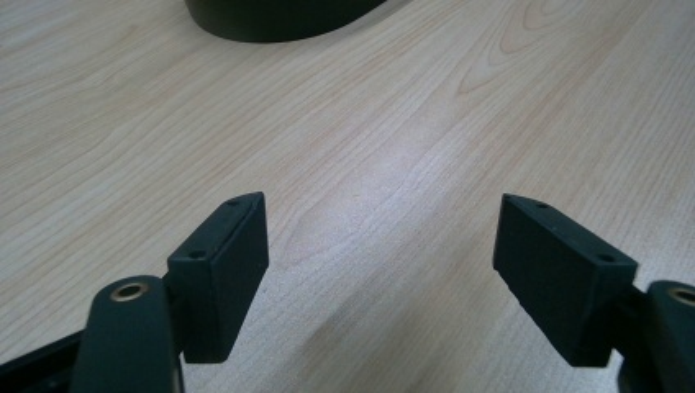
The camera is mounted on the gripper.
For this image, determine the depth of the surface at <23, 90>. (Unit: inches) approximately 8.6 inches
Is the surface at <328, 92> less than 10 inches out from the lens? yes
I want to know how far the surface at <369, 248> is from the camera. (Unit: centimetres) approximately 14.0 centimetres
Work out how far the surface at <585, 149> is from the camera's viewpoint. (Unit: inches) approximately 6.3 inches
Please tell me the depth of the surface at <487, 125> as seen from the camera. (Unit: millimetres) approximately 173 millimetres
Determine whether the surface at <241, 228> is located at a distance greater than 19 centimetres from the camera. no
